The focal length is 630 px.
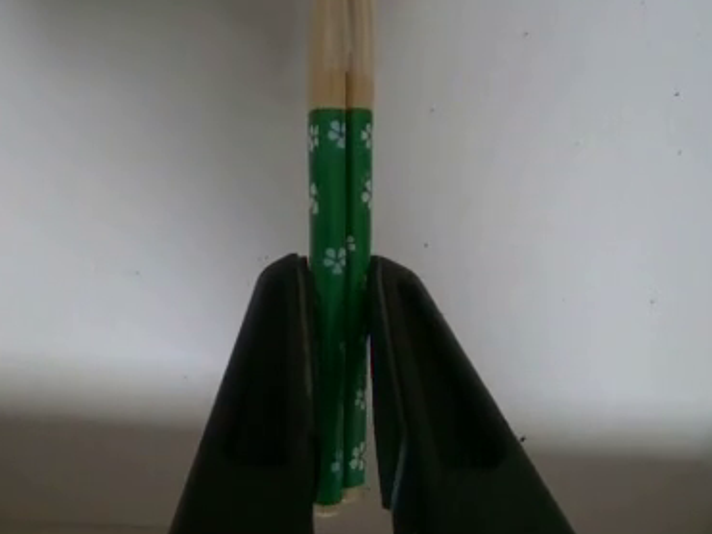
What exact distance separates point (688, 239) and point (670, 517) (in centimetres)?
13.7

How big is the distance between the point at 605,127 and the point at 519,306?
6.4 cm

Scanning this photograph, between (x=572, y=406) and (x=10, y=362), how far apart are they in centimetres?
20.9

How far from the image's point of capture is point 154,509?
0.240 meters

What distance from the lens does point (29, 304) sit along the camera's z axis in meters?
0.193

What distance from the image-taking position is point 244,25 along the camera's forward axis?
170 millimetres

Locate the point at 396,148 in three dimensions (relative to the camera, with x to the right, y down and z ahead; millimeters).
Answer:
(12, -36, 194)

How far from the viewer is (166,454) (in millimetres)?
230

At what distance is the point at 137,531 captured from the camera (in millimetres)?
241

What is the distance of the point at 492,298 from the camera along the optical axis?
0.224 m

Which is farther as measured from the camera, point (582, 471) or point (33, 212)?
point (582, 471)

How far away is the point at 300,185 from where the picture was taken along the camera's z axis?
19.1 centimetres

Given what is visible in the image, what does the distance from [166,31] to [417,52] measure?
0.070 meters

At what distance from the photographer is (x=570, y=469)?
0.267 m

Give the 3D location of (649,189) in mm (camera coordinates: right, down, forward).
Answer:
(96, -25, 219)

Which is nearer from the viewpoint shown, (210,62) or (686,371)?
(210,62)

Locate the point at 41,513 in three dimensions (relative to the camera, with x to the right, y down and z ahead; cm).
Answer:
(-12.3, 9.7, 23.0)

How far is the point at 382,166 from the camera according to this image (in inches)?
7.69

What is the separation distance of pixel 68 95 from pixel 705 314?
230 mm

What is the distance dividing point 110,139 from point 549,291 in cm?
15.4
